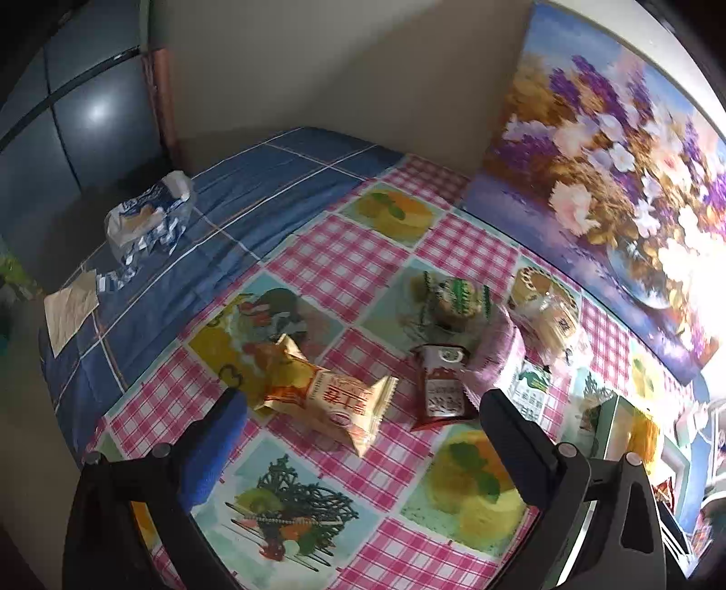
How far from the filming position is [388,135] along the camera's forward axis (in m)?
0.487

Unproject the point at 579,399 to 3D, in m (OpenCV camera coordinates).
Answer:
(0.251, 0.100, 0.237)

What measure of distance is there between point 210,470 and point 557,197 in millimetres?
453

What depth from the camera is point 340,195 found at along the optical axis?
0.388 metres

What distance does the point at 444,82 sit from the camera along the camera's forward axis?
1.167 feet

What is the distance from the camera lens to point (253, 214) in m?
0.353

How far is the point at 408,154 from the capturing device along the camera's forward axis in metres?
0.484

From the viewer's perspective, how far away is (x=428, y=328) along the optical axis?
275mm

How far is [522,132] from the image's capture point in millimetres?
280

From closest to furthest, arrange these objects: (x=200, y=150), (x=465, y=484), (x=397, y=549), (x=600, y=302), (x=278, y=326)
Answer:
1. (x=397, y=549)
2. (x=465, y=484)
3. (x=278, y=326)
4. (x=600, y=302)
5. (x=200, y=150)

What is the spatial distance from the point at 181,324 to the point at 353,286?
19.2 cm

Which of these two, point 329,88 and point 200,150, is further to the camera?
point 200,150

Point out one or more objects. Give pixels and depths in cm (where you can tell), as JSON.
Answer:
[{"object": "clear-wrapped bun", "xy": [545, 309]}, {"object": "green-topped snack", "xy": [458, 297], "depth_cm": 27.2}, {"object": "tissue pack", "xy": [145, 218], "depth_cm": 29.6}, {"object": "pink packet", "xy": [495, 359], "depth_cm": 20.2}, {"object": "dark red packet", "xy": [443, 390], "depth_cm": 21.4}, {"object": "orange-cream snack packet", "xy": [325, 395], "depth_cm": 19.1}]

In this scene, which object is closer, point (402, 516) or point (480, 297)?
point (402, 516)

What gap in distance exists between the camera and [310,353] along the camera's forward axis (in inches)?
9.84

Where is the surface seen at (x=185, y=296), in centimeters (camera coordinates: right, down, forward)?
(-20.0, -1.7, 27.1)

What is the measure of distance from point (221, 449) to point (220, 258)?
0.919 ft

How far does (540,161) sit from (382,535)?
1.529 ft
